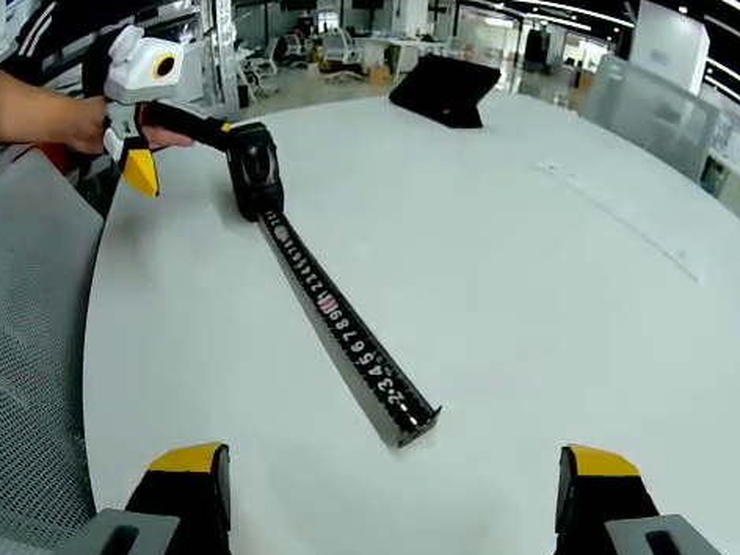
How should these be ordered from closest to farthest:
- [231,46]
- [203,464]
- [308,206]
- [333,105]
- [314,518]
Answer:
[203,464] → [314,518] → [308,206] → [333,105] → [231,46]

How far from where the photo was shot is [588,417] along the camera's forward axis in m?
0.156

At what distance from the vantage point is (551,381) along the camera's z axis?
0.176 m

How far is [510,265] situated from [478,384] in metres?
0.114

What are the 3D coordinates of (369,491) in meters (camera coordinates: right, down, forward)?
(-0.002, 0.104, 0.138)

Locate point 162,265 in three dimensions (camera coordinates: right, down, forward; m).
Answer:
(-0.187, -0.011, 0.256)

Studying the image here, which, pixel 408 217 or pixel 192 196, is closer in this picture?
pixel 408 217

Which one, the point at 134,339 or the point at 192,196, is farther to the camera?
the point at 192,196

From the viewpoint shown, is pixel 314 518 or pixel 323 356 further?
pixel 323 356

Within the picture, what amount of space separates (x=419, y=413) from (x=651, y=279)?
0.271m

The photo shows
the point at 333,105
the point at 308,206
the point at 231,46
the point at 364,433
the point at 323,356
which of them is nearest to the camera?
the point at 364,433

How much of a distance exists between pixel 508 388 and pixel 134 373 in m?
0.246

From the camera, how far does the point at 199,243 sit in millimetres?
275

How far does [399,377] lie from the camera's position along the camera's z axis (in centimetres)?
17.2

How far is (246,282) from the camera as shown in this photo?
0.790ft

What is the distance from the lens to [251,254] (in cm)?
26.5

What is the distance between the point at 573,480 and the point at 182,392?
20.5cm

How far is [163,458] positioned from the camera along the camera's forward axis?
8.8 cm

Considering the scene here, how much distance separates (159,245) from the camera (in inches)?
10.92

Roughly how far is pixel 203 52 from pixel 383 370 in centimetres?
139.3

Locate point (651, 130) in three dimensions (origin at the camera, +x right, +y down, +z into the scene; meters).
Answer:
(0.859, -0.468, 0.673)

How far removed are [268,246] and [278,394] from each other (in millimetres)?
139

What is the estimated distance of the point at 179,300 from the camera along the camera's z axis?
22.7 centimetres
